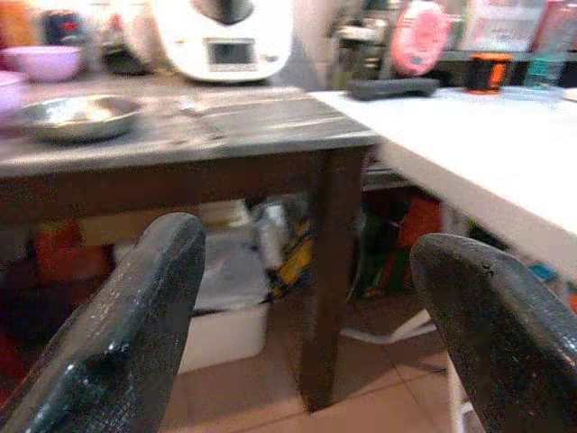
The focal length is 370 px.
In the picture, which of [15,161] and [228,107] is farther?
[228,107]

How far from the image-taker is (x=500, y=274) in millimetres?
73

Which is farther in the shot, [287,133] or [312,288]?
[312,288]

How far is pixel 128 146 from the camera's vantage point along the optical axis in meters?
0.465

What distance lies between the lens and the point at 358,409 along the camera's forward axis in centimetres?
92.0

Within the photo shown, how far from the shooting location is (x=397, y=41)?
0.804 metres

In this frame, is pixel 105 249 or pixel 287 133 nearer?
pixel 287 133

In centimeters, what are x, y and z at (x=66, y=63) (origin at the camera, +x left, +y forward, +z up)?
(49.8, 80.2, 33.8)

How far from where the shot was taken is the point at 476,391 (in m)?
0.077

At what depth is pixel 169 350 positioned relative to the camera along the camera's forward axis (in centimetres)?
7.4

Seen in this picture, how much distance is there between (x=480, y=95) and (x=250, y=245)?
71.1cm

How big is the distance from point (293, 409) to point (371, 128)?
0.725 m

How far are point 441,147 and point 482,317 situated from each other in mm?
474

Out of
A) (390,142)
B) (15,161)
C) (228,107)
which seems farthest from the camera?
(228,107)

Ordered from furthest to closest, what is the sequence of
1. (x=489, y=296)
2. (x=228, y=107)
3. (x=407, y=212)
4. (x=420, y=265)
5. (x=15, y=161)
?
(x=407, y=212) > (x=228, y=107) > (x=15, y=161) > (x=420, y=265) > (x=489, y=296)

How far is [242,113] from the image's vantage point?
2.040ft

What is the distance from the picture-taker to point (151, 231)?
0.285 feet

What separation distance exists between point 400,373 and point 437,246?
3.421ft

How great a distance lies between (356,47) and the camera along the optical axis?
0.942 m

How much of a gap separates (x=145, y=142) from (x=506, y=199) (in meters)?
0.429

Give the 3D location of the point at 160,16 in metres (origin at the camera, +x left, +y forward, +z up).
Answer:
(0.285, 0.791, 0.435)

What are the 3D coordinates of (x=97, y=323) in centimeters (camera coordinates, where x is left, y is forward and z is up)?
(3.2, 5.9, -1.7)

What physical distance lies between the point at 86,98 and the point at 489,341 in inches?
24.53
